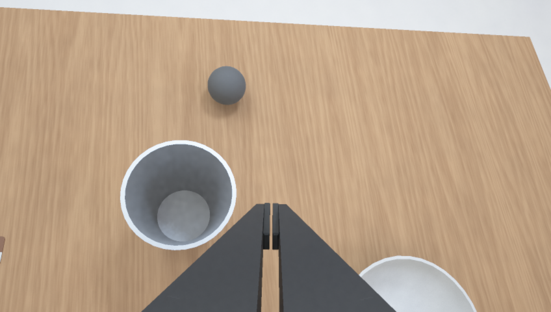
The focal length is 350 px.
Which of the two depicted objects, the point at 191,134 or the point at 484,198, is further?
the point at 484,198

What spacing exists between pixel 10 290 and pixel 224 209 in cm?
20.5

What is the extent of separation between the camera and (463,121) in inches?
18.76

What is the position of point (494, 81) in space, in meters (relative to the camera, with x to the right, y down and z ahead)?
(0.323, -0.110, 0.514)

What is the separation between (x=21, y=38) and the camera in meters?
0.38

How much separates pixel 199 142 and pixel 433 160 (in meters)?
0.29

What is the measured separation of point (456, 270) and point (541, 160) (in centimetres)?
22.0

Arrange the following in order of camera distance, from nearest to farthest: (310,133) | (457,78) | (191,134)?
1. (191,134)
2. (310,133)
3. (457,78)

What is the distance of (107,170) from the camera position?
0.35 m

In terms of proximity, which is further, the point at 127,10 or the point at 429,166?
the point at 127,10

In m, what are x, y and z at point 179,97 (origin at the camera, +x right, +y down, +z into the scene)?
(-0.110, -0.066, 0.396)

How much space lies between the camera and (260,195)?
14.96 inches

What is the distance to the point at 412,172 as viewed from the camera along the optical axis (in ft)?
1.42

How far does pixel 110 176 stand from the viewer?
0.35 metres

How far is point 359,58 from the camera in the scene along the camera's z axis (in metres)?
0.47

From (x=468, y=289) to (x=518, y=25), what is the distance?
1.70m

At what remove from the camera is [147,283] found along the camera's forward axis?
0.33 m
